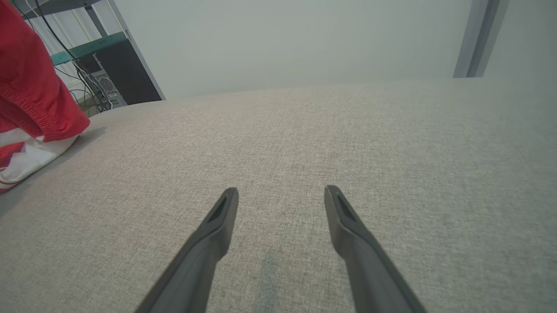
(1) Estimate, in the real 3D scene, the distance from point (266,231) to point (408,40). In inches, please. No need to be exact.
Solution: 24
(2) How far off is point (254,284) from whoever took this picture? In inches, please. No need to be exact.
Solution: 5
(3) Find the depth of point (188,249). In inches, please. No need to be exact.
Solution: 3
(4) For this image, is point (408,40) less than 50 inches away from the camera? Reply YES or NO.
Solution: YES
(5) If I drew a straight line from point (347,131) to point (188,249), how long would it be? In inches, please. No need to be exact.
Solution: 7
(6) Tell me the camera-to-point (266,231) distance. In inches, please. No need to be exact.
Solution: 6
